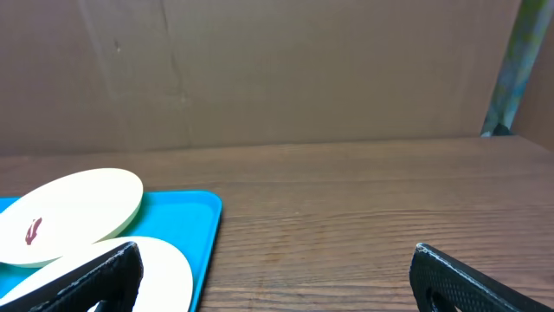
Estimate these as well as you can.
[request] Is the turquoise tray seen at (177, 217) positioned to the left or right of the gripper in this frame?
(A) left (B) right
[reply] A
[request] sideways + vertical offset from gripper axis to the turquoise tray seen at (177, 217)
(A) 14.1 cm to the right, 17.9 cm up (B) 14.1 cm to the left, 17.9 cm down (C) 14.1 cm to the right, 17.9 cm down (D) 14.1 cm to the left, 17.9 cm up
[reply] B
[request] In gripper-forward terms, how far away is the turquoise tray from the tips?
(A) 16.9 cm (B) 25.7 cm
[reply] B
